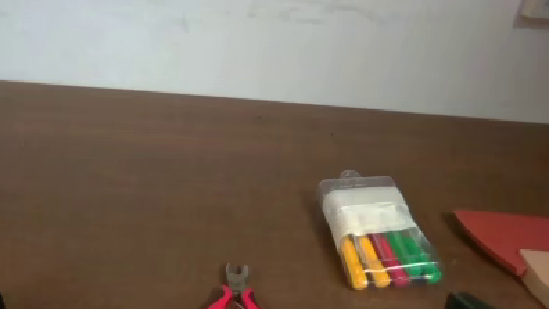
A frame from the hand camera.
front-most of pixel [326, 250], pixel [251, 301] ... Pixel [251, 301]
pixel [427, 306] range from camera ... 338 millimetres
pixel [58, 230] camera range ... 350 millimetres
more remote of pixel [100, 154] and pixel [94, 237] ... Pixel [100, 154]
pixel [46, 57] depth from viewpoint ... 586 millimetres
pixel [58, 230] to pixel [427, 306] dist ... 289 millimetres
